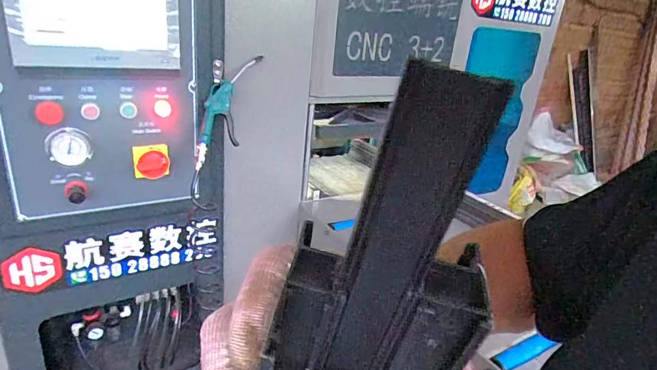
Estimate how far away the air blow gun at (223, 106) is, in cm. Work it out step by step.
Opposite edges: (262, 55), (196, 171)
Actual span ≈ 28.7 cm
Apparent span = sqrt((262 - 196)^2 + (171 - 55)^2) = 133 px
Focal length ≈ 420 px
Distance = focal length * actual span / apparent span = 420 * 28.7 / 133 = 90.6 cm
